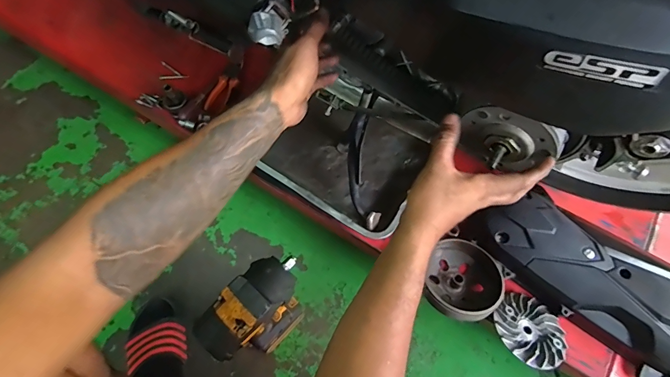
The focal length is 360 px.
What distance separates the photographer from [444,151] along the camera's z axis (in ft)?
1.260

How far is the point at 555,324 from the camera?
0.590 metres

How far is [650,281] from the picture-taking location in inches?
21.70

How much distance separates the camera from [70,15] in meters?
1.053

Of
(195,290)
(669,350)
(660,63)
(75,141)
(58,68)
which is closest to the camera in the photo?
(660,63)

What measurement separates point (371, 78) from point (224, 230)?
1.638ft

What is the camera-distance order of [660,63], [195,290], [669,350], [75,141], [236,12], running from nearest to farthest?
[660,63]
[236,12]
[669,350]
[195,290]
[75,141]

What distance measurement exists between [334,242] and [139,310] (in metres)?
0.443

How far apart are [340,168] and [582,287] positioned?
447mm

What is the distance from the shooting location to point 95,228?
28.3 centimetres

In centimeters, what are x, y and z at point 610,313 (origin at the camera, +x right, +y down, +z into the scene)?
(40.8, 18.4, 55.4)

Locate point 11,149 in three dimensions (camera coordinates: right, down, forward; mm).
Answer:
(-929, -112, 1021)

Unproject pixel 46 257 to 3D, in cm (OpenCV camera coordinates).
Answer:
(-21.5, 5.1, 26.7)

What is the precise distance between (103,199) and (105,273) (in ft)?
0.199

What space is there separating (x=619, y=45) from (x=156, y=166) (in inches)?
14.11

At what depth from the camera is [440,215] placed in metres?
0.377

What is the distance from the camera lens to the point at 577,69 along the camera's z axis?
0.245 m

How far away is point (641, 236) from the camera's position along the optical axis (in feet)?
2.159

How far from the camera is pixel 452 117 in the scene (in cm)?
39.5

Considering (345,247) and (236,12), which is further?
(345,247)

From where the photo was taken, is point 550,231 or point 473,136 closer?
point 473,136

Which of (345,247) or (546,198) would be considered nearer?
(546,198)

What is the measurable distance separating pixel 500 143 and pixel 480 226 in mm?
258
